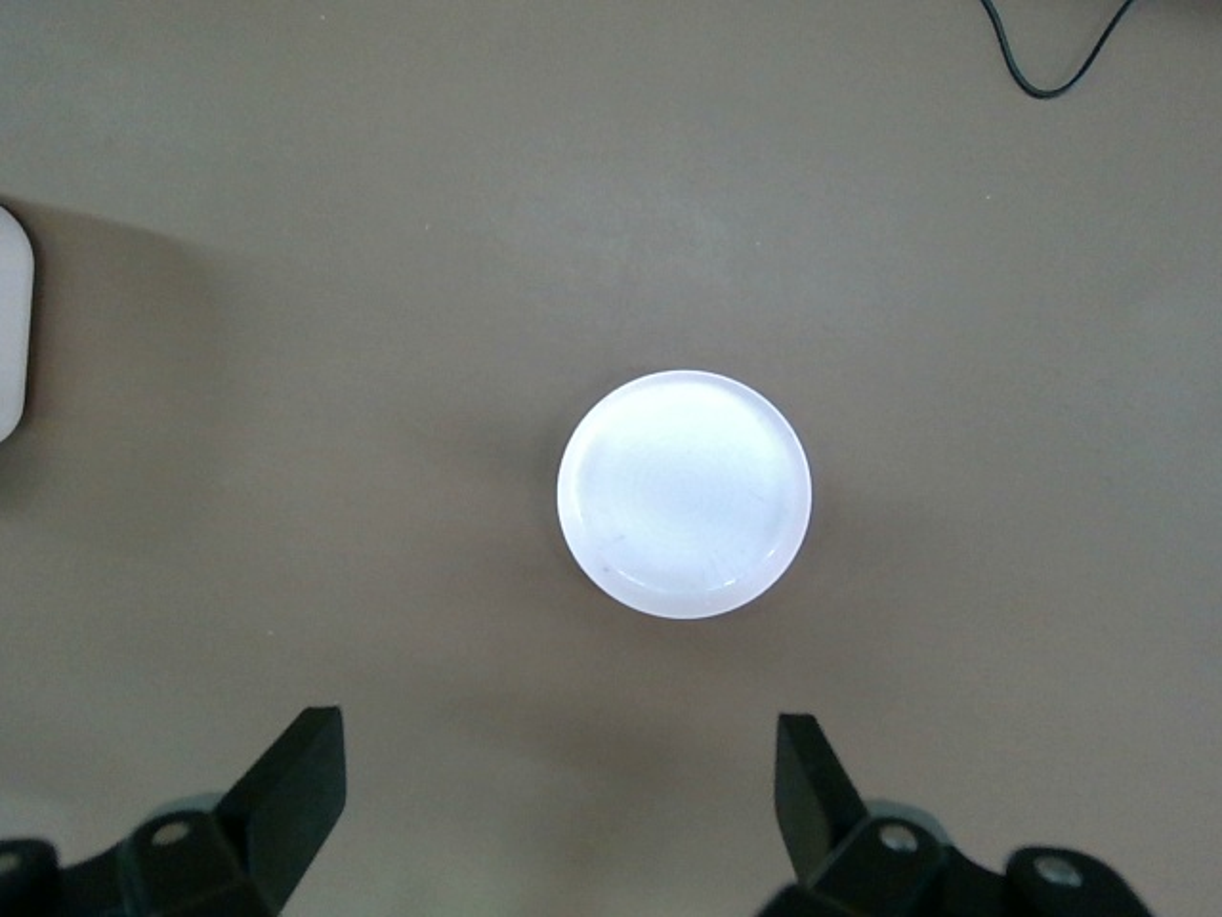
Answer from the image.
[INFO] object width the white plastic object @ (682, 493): 18.6 cm
